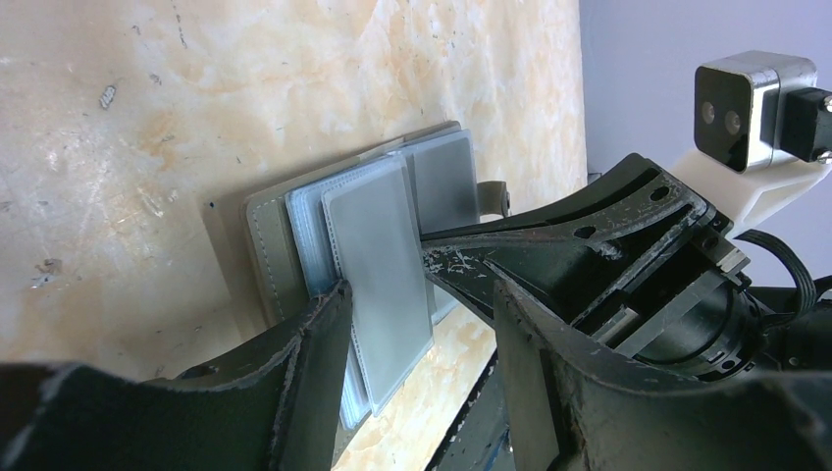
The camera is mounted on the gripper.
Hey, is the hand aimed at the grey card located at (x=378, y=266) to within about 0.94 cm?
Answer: No
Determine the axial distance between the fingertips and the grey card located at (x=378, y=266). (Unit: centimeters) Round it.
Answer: 2
